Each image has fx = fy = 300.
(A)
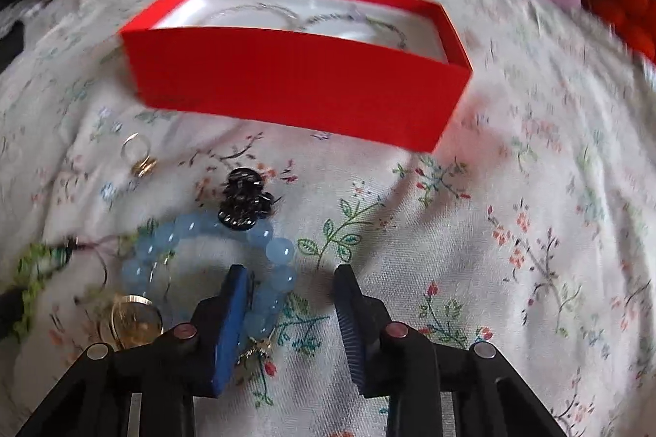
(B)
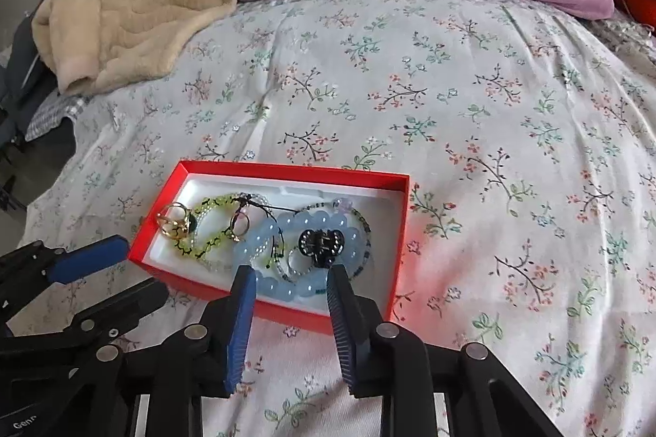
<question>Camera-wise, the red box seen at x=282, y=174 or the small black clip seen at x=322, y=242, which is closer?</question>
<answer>the small black clip</answer>
